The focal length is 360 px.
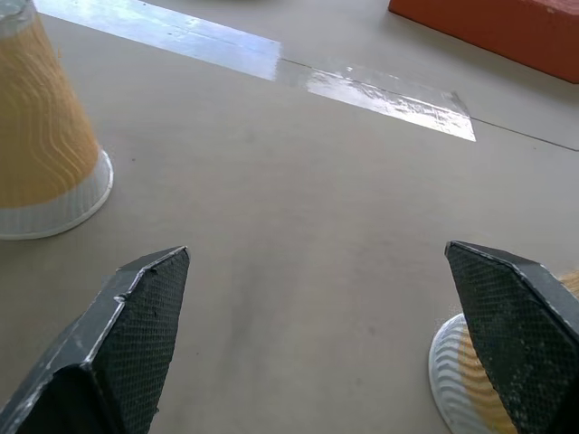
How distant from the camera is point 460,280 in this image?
9.5 cm

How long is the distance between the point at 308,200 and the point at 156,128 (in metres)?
0.10

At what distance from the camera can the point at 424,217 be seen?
0.648 feet

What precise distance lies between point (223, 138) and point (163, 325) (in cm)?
14.4

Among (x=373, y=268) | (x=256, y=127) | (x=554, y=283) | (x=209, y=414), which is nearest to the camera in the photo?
(x=554, y=283)

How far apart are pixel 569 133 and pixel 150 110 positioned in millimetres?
313

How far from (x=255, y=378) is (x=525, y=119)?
0.29 metres

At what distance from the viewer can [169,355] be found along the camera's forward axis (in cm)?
8.4

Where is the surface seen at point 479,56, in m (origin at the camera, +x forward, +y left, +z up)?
(0.339, -0.187, 0.154)

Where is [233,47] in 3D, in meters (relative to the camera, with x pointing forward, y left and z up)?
(0.273, 0.039, 0.130)

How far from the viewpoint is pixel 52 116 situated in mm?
130

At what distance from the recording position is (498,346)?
0.251 ft

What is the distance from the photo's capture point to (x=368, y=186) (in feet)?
0.67

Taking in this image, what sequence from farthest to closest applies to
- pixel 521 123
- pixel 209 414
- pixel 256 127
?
1. pixel 521 123
2. pixel 256 127
3. pixel 209 414

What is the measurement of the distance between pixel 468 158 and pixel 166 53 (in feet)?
0.72

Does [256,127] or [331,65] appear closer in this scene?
[256,127]

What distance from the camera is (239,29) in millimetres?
290

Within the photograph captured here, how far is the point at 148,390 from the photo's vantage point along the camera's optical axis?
0.235 ft

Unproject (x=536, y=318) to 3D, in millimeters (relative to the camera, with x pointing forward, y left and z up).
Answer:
(65, -46, -19)

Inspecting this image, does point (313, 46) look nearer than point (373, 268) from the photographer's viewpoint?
No

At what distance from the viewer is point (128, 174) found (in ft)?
0.59

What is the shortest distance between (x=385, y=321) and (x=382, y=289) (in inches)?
0.60
